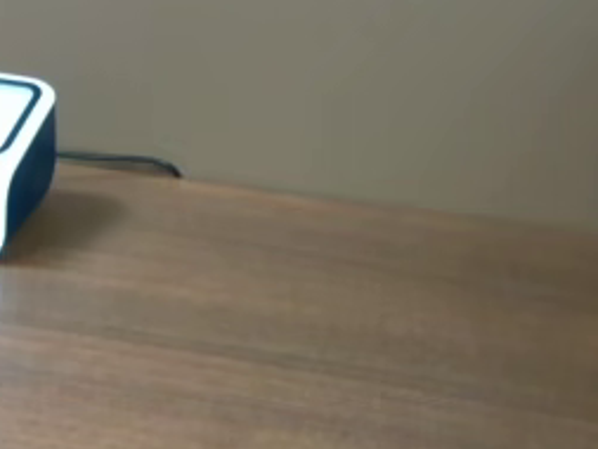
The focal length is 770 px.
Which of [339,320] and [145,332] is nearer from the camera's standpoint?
[145,332]

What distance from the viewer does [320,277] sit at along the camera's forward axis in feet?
1.70

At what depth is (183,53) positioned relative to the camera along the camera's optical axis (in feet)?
1.96

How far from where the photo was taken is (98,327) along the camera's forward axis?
0.44 metres

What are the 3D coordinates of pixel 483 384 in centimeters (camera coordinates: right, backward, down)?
(10.3, -43.1, 8.9)

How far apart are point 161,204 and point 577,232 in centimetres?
33.7

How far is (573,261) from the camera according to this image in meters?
0.58

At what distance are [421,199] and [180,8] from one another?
0.804 feet

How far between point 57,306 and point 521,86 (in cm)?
37.3

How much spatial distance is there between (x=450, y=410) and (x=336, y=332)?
8.6cm

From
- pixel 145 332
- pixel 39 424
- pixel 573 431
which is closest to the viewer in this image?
pixel 39 424

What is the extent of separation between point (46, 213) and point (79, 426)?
23.2 cm

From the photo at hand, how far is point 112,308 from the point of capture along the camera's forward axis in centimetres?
45.6

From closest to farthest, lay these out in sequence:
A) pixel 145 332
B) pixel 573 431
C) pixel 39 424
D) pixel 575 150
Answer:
1. pixel 39 424
2. pixel 573 431
3. pixel 145 332
4. pixel 575 150

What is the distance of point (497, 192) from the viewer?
0.62 m

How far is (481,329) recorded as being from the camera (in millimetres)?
482

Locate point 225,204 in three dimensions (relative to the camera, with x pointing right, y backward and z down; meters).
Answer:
(-0.057, -0.602, -0.016)

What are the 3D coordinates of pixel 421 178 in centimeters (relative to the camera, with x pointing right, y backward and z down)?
(10.0, -62.5, -3.8)

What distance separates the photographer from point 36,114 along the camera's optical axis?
0.51 metres

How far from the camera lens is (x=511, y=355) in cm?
45.9

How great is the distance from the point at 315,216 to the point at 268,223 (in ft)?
0.14

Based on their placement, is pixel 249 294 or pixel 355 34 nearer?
pixel 249 294

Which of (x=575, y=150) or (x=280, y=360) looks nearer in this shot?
(x=280, y=360)
